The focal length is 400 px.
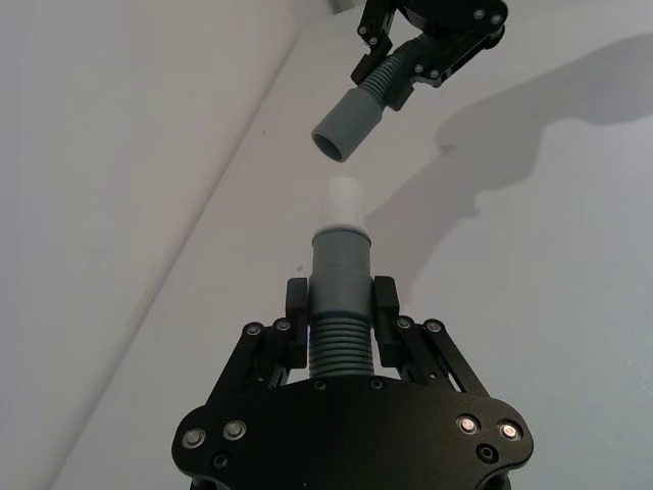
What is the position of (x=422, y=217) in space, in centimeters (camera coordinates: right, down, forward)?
(8.4, -2.5, 34.6)

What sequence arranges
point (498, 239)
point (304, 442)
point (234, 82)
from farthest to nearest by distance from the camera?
point (234, 82)
point (498, 239)
point (304, 442)

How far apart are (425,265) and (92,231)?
31.3 centimetres

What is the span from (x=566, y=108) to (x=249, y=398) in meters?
0.385

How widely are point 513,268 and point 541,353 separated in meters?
0.065

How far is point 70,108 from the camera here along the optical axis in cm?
36.5

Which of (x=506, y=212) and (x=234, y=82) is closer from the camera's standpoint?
(x=506, y=212)

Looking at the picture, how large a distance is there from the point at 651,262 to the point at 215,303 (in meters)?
0.335

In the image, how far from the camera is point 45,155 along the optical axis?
0.347 metres

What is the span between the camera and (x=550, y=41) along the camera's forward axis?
427 mm

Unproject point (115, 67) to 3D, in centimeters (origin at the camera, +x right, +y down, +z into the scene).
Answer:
(-21.2, -18.1, 40.3)

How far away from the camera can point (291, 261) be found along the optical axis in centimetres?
37.3

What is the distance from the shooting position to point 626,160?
11.92 inches

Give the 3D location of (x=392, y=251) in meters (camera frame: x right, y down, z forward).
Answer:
(0.056, 0.004, 0.335)

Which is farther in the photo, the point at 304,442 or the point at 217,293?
the point at 217,293

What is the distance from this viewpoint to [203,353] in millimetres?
341

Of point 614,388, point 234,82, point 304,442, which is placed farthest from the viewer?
point 234,82

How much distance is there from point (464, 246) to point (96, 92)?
0.370 meters

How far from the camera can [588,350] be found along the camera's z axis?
0.240 meters

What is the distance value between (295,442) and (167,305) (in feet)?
1.098

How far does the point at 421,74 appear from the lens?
22.2cm

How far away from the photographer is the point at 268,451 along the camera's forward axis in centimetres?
9.5

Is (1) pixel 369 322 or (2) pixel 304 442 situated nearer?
(2) pixel 304 442
